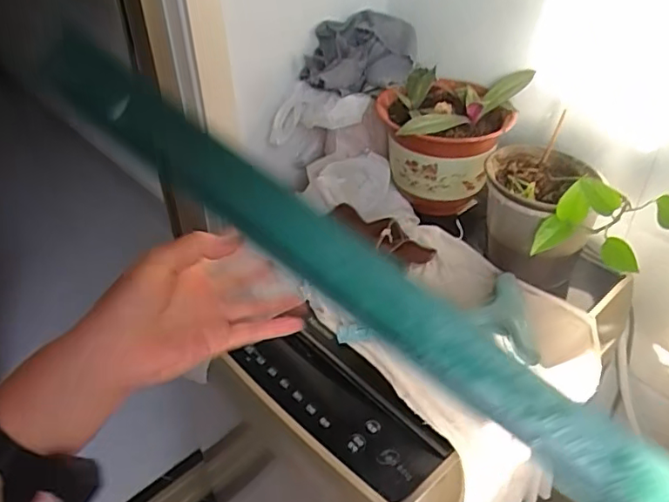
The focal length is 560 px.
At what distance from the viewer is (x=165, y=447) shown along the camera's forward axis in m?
1.59

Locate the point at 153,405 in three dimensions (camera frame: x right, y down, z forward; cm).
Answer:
(-50.3, 43.3, 161.0)

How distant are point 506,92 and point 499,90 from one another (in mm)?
13

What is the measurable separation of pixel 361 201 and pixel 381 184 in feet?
0.22

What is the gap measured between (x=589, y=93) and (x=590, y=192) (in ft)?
1.94

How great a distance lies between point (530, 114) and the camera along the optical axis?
945mm

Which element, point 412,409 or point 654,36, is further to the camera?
point 654,36

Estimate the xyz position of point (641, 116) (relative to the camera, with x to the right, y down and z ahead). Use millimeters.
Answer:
(678, -298, 1189)

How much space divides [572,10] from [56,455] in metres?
1.02

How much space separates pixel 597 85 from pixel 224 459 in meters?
1.32

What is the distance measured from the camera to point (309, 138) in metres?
1.07

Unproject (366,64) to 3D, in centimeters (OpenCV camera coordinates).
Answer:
(5.8, -34.0, 101.6)

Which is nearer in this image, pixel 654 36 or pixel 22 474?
pixel 22 474

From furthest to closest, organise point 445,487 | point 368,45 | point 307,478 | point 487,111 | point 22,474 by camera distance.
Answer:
point 307,478, point 368,45, point 487,111, point 445,487, point 22,474

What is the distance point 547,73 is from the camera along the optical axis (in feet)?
3.61

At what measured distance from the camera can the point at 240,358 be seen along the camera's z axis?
77.5 cm

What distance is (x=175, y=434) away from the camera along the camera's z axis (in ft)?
5.21

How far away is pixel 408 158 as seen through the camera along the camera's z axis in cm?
87.4

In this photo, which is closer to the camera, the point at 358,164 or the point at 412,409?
the point at 412,409

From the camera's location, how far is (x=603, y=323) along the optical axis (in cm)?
90.9

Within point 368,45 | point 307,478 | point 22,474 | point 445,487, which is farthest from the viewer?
point 307,478

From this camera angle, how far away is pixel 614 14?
3.255 feet

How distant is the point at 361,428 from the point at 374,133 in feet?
1.82
